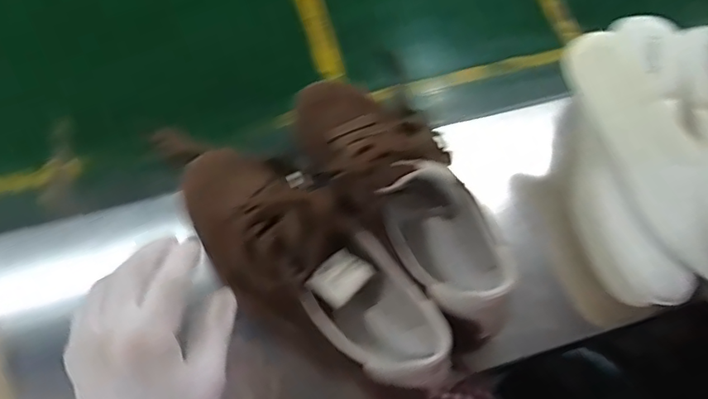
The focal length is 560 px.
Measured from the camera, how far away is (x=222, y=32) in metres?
0.792

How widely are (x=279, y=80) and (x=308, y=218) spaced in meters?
0.414

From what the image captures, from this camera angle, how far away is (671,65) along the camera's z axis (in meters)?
0.483

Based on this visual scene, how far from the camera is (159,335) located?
291mm

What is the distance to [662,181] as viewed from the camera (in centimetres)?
45.8

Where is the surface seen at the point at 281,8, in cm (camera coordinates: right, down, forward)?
(-9.7, -25.5, 75.2)

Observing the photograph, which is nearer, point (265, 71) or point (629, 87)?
point (629, 87)

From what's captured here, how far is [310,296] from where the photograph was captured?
0.393 meters

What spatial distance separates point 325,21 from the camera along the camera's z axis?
665 mm

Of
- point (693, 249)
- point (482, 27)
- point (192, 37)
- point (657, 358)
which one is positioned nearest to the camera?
point (693, 249)

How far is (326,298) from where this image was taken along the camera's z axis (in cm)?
41.4

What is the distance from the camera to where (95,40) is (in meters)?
0.804

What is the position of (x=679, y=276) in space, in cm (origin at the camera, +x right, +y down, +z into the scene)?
(25.9, 6.1, 44.7)

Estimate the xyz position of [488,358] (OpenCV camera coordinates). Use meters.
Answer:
(0.113, 0.133, 0.471)

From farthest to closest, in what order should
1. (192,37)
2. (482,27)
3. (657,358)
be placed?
(192,37), (657,358), (482,27)

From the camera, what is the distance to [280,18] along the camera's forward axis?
0.757 metres

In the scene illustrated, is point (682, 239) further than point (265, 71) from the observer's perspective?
No

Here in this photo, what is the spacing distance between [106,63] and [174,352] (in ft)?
2.110

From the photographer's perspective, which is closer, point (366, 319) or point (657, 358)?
point (366, 319)

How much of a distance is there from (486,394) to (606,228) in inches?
8.17

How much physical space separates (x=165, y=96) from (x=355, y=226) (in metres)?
0.521

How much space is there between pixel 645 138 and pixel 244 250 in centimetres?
34.0

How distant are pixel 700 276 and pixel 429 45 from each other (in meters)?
0.377
